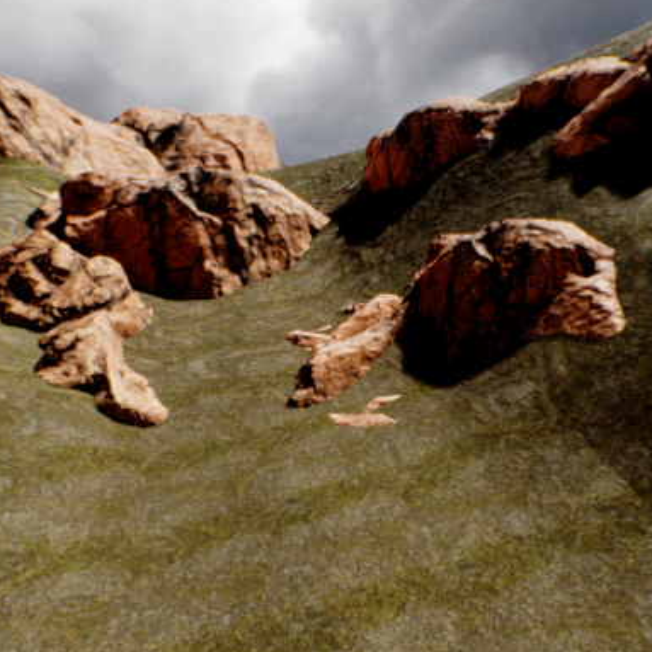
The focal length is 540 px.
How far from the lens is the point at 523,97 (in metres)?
25.0

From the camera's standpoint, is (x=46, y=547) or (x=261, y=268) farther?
(x=261, y=268)

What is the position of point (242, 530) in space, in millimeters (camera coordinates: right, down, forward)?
(-1841, 4611, 11948)

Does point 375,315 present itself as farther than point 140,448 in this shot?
Yes

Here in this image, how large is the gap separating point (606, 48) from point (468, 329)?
18387 mm

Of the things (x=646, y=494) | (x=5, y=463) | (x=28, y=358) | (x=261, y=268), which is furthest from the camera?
(x=261, y=268)

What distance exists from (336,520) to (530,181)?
1539 cm

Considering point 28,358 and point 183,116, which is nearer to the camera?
point 28,358

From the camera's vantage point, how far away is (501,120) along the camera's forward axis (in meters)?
26.1

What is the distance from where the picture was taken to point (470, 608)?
356 inches

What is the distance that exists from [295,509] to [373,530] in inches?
78.6

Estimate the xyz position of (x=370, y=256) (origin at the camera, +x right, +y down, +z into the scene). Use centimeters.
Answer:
(207, -301, 2476)

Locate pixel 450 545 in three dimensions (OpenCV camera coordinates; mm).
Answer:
(2518, 4437, 10394)

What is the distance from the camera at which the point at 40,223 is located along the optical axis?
29641mm

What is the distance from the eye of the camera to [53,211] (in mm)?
30458

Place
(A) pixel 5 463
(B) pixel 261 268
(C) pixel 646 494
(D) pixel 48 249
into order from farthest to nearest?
1. (B) pixel 261 268
2. (D) pixel 48 249
3. (A) pixel 5 463
4. (C) pixel 646 494

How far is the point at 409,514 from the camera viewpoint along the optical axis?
449 inches

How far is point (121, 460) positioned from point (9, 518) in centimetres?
283

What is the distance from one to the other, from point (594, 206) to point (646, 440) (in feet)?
30.2

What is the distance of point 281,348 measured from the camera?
19.9 m

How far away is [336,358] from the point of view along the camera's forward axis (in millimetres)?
16992

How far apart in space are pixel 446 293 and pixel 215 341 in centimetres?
900

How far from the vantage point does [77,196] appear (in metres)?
28.5
